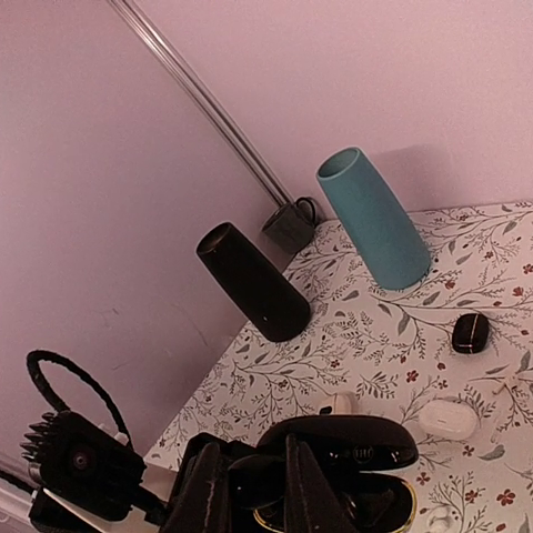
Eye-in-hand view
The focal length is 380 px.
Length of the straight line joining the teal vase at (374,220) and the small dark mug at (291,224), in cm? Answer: About 35.2 centimeters.
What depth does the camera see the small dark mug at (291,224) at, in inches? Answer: About 32.5 inches.
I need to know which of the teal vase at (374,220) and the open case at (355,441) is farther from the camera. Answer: The teal vase.
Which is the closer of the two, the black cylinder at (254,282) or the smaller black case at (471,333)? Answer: The smaller black case.
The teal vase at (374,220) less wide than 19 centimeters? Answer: Yes.
